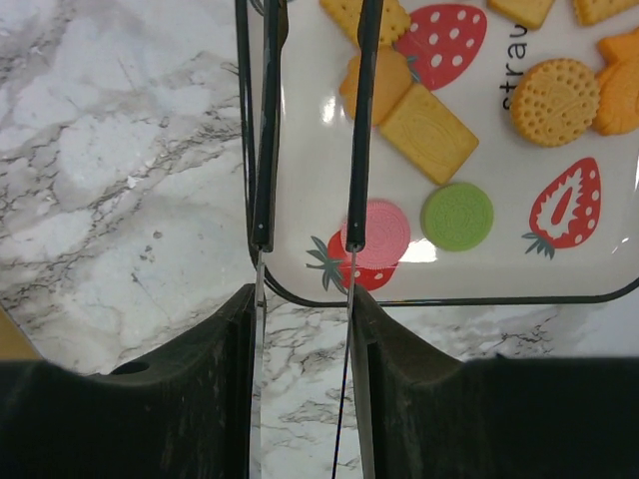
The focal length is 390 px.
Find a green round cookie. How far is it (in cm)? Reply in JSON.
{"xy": [457, 216], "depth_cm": 24.7}
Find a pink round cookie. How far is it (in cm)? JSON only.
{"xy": [381, 228], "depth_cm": 25.0}
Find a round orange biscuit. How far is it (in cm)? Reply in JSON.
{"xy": [555, 95], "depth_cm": 21.9}
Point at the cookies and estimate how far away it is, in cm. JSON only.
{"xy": [427, 120], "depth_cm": 22.5}
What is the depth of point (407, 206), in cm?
25.2
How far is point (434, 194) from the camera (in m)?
0.24
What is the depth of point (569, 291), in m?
0.27
